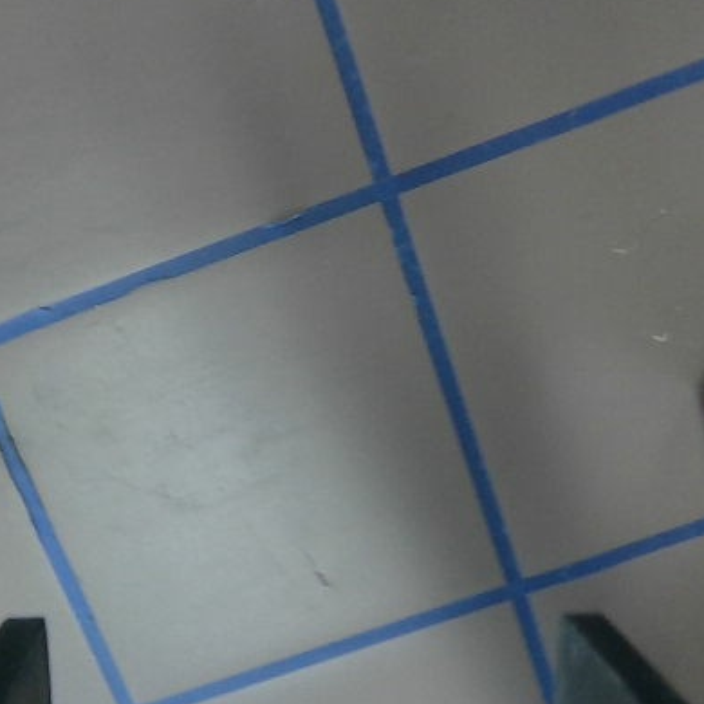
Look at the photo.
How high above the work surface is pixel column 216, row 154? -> 0 millimeters
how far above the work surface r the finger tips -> 298 millimeters
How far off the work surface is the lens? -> 444 millimeters
